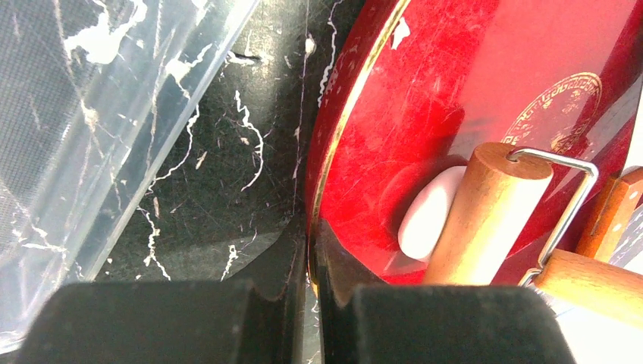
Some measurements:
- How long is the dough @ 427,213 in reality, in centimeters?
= 4.8
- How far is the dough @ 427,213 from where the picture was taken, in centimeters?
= 15.4
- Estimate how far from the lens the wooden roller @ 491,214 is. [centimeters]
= 13.7
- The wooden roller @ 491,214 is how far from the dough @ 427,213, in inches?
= 1.1
